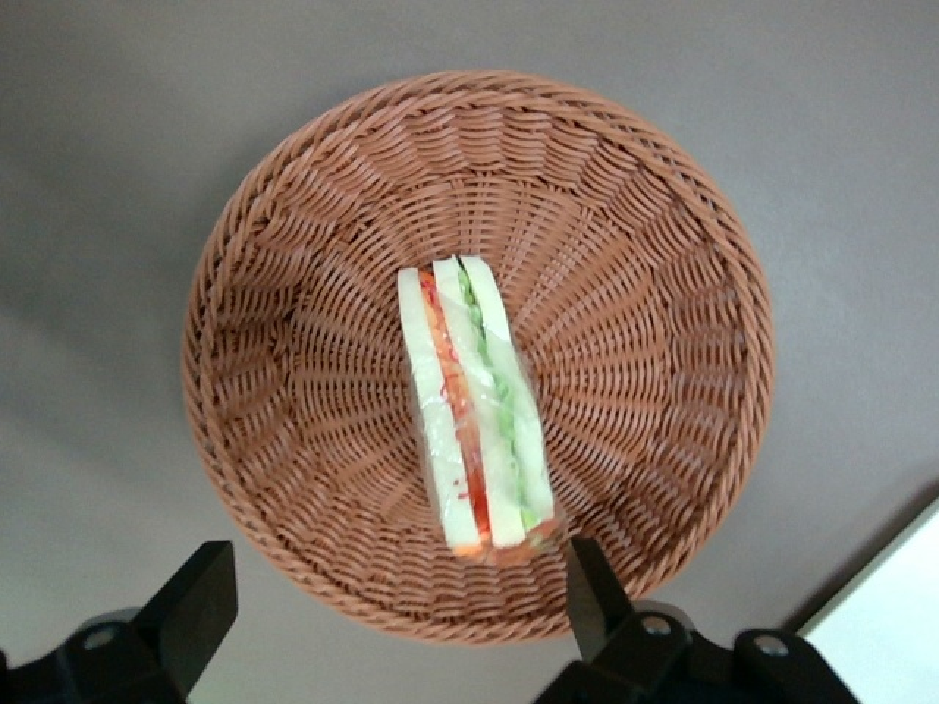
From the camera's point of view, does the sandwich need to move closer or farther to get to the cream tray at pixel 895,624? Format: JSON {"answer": "farther"}
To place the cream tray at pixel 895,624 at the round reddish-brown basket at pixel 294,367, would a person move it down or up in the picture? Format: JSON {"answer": "up"}
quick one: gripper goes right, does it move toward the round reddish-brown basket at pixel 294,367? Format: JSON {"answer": false}
